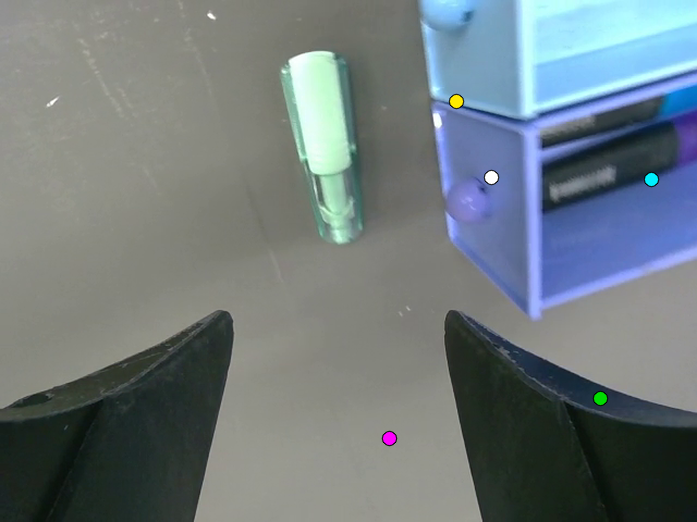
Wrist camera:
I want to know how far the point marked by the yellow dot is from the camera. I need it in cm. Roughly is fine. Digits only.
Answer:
17
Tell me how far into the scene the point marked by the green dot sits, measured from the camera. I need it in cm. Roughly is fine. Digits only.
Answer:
8
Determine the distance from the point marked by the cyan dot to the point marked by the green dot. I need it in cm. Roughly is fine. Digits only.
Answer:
20
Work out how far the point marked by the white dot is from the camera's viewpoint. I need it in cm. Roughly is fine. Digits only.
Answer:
16
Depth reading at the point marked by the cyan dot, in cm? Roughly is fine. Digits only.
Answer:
22
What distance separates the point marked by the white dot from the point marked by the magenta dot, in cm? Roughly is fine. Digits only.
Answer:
19
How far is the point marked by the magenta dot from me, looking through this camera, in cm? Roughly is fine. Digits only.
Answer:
28
